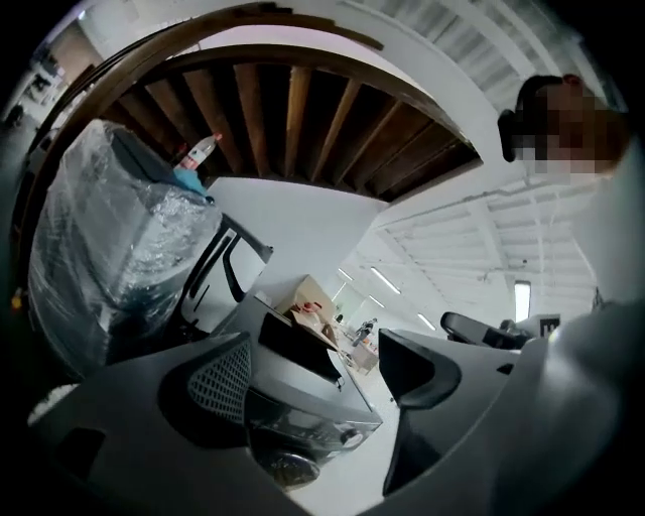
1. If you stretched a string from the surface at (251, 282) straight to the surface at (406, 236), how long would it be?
~2302 mm
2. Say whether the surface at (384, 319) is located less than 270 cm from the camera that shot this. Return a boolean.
False
